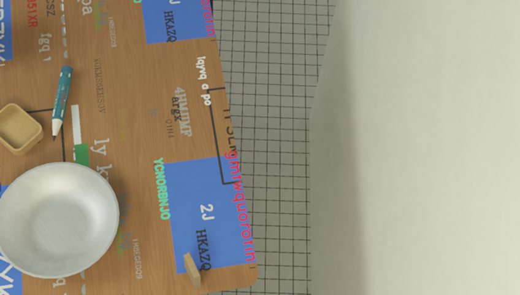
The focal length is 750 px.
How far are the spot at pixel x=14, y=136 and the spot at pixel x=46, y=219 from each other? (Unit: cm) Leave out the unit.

14

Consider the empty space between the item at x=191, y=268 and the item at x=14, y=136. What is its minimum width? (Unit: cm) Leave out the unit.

28

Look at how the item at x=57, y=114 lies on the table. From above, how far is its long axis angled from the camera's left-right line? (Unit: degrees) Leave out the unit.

87

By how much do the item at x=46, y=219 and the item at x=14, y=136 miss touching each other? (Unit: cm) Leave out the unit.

5

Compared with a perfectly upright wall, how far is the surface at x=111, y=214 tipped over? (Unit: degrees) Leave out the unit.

38

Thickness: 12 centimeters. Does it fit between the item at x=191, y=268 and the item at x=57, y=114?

Yes

